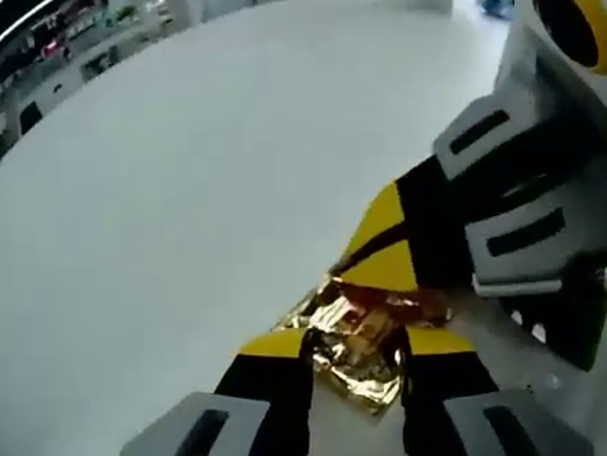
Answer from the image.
Depth to the surface at (215, 223), please. Tell me briefly. -> 182 millimetres from the camera.
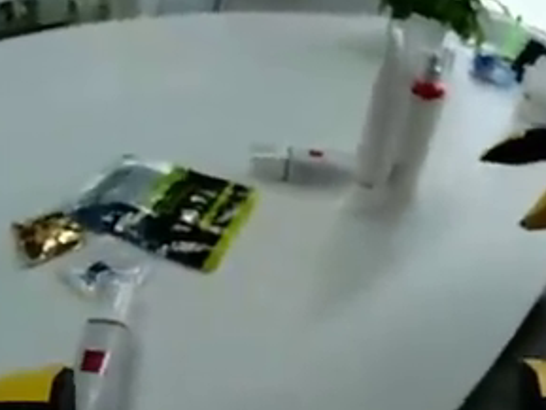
Depth to the surface at (133, 127), please. Tell me briefly. -> 482 millimetres from the camera.
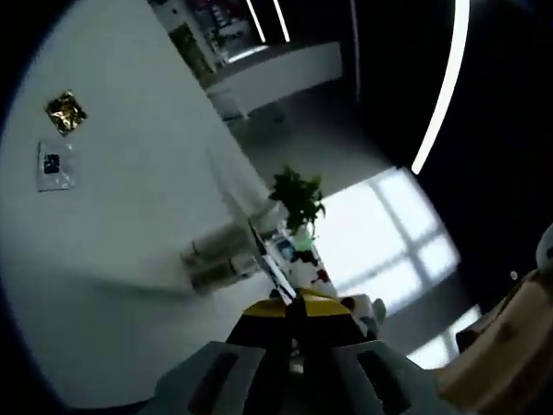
Depth to the surface at (309, 97), please. Tell me briefly. -> 3274 millimetres from the camera.
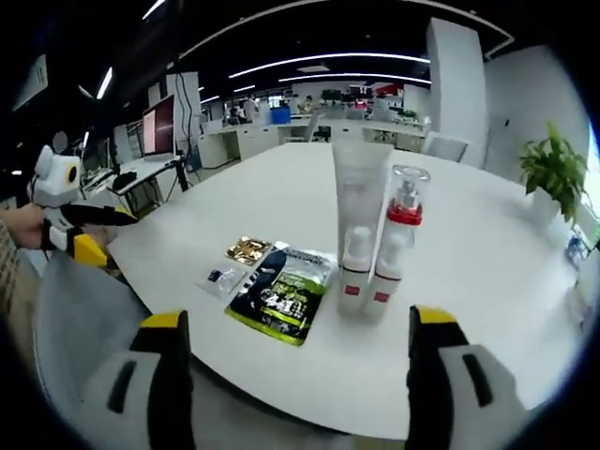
Depth to the surface at (376, 85), please. Tell me briefly. -> 4122 millimetres from the camera.
